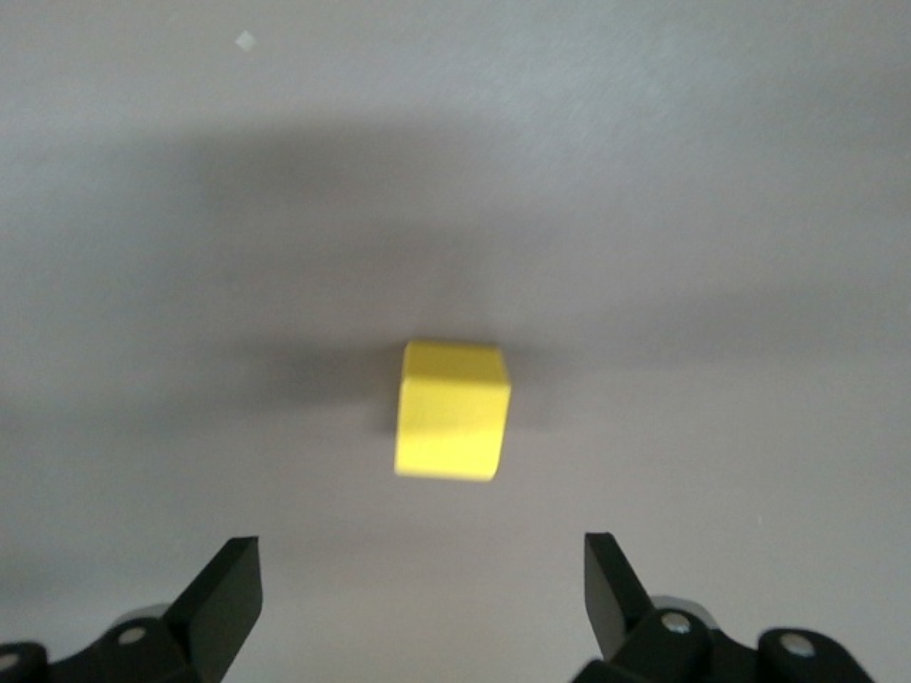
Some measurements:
Jaw opening for the yellow block in cm? 5.0 cm
What's the camera depth reading for the yellow block in cm? 25.0 cm
